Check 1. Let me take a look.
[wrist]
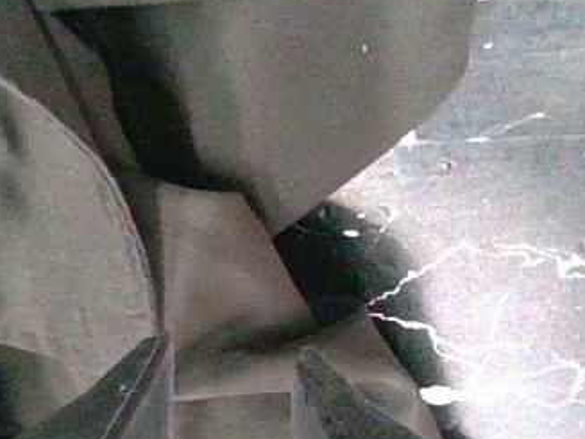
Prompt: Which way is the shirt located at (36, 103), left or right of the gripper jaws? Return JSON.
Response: {"answer": "left"}

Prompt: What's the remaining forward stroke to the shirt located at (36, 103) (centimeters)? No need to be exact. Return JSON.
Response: {"answer_cm": 2}

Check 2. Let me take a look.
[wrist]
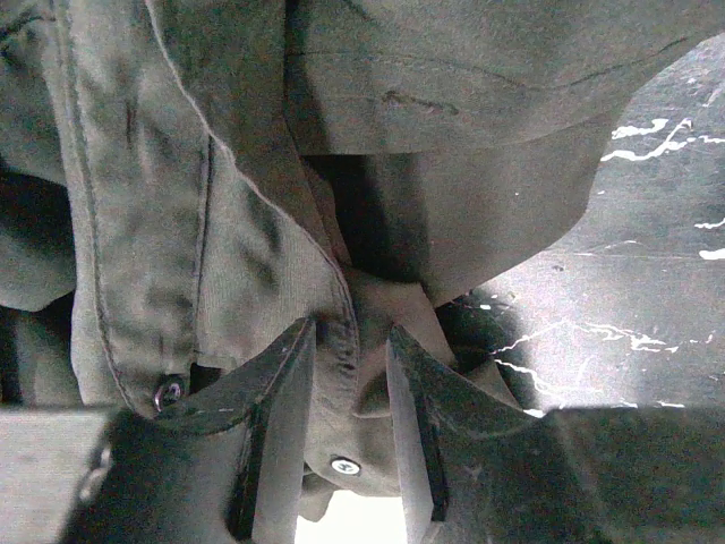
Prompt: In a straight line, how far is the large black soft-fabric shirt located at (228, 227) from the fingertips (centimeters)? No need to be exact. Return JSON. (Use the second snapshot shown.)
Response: {"answer_cm": 5}

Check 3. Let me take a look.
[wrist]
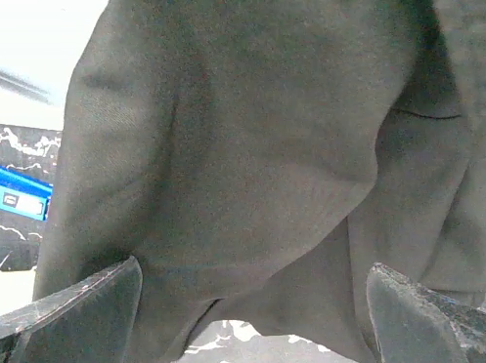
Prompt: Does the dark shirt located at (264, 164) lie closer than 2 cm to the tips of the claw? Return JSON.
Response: {"answer": false}

